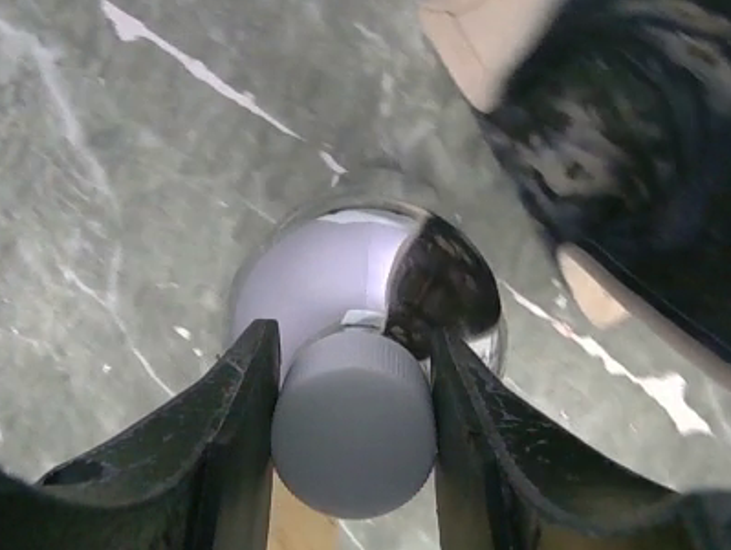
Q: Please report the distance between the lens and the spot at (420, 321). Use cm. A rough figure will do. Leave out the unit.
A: 16
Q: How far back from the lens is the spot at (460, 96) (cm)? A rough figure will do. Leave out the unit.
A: 30
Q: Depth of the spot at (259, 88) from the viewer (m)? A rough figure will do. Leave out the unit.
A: 0.30
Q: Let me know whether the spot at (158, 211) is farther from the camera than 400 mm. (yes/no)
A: no
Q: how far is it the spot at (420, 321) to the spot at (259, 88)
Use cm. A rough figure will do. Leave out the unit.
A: 18
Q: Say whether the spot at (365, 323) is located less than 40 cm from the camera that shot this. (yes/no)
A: yes
